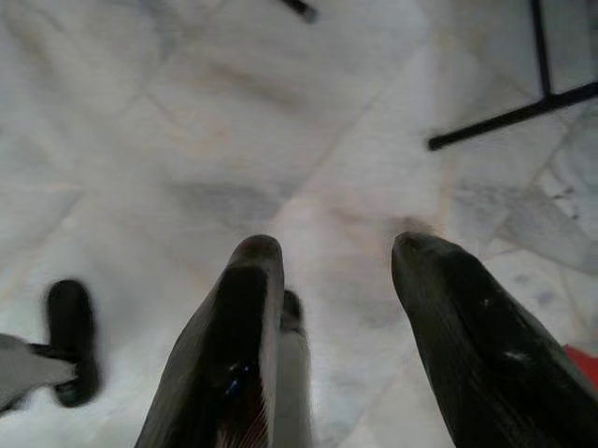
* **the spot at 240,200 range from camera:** 0.65 meters
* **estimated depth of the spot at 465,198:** 0.68 meters
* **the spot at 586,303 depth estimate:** 0.68 meters
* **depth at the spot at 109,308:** 0.62 meters
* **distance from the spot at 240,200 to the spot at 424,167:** 0.33 meters
